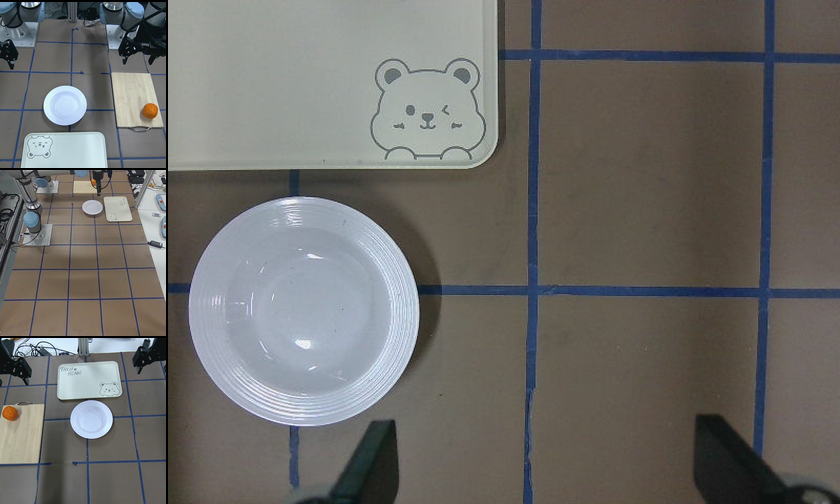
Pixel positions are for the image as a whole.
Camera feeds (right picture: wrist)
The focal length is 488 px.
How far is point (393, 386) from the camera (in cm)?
50.9
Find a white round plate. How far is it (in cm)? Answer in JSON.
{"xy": [301, 310], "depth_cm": 50.0}
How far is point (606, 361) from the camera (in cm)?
50.8
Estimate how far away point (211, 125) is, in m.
0.496
